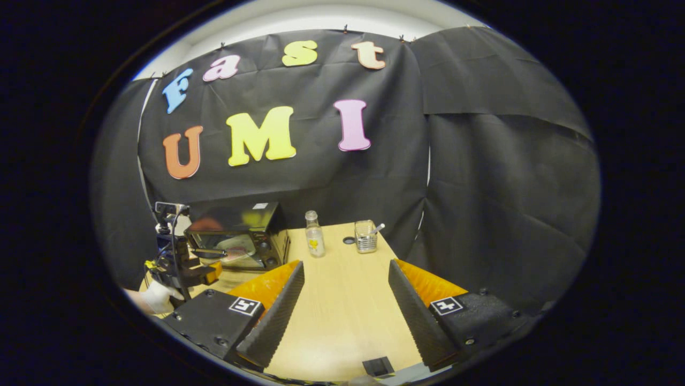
From the lens, pixel <332, 86> is about 68.8 cm away.
Of pixel <413, 206> and pixel <299, 148>, the camera is closer to pixel <299, 148>.
As far as I can tell, pixel <440, 147> is 78.7 cm from the camera.
Pixel <259, 228> lies at roughly 44.3 cm from the camera.
